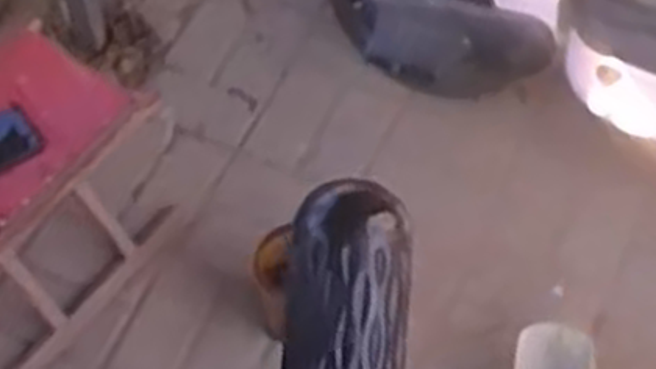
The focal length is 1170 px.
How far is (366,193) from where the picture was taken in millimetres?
313

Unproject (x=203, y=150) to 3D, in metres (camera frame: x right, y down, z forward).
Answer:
(-0.175, -0.048, 1.663)

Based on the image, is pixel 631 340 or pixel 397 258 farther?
pixel 631 340

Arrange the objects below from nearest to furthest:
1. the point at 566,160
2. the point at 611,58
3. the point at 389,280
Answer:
the point at 389,280, the point at 611,58, the point at 566,160

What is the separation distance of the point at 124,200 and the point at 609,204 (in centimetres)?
68.6

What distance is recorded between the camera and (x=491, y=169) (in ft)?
5.576

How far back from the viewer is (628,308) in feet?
5.249

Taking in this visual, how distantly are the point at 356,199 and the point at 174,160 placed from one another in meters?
1.367

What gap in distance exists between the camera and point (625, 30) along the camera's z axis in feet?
4.779

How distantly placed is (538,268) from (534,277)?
0.58 inches

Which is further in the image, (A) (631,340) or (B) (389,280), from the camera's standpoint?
(A) (631,340)

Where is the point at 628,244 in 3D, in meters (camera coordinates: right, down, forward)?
(0.421, 0.084, 1.632)

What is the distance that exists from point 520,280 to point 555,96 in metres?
0.289

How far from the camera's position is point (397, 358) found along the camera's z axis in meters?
0.307

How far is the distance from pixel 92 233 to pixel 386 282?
4.491 ft

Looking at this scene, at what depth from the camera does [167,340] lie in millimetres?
1561

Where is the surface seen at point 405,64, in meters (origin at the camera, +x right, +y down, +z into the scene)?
(0.102, -0.156, 1.524)

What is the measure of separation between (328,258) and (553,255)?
1377 millimetres

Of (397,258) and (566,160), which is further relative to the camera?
(566,160)

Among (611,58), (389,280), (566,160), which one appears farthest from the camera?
(566,160)

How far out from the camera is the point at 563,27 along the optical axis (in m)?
1.501

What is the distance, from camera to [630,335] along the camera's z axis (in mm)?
1585

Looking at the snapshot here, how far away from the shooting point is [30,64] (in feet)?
4.948
